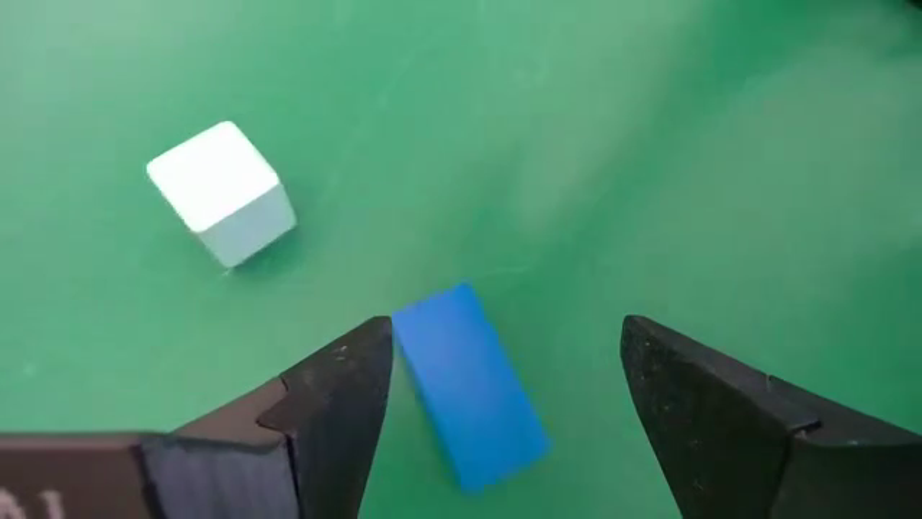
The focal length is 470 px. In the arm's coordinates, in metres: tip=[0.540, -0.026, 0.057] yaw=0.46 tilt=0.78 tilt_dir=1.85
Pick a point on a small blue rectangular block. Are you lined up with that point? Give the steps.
Small blue rectangular block: at (468, 382)
Spot straight below the gripper: (474, 377)
Error right in the image ≈ -0.002 m
Error up in the image ≈ -0.001 m
Image right, in the arm's axes = (cos(yaw), sin(yaw)) = (cos(0.46), sin(0.46)) = (0.896, 0.444)
Image up, in the arm's axes = (-sin(yaw), cos(yaw)) = (-0.444, 0.896)
Move = error right × image right + error up × image up = -0.002 × (0.896, 0.444) + (-0.001) × (-0.444, 0.896) = (-0.001, -0.002) m
Goal = tip + move = (0.540, -0.026) + (-0.001, -0.002) = (0.539, -0.028) m
Distance to move = √((-0.001)² + (-0.002)²) = 0.002 m
Lined up (within 0.02 m)? 0.002 < 0.02, so yes
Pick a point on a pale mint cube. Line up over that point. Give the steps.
Pale mint cube: at (221, 193)
Spot straight below the gripper: (474, 377)
Error right in the image ≈ -0.079 m
Error up in the image ≈ 0.048 m
Image right, in the arm's axes = (cos(yaw), sin(yaw)) = (cos(0.46), sin(0.46)) = (0.896, 0.444)
Image up, in the arm's axes = (-sin(yaw), cos(yaw)) = (-0.444, 0.896)
Move = error right × image right + error up × image up = -0.079 × (0.896, 0.444) + 0.048 × (-0.444, 0.896) = (-0.092, 0.008) m
Goal = tip + move = (0.540, -0.026) + (-0.092, 0.008) = (0.448, -0.018) m
Distance to move = √((-0.092)² + 0.008²) = 0.092 m
Lined up already (within 0.02 m)? 0.092 ≥ 0.02, so no
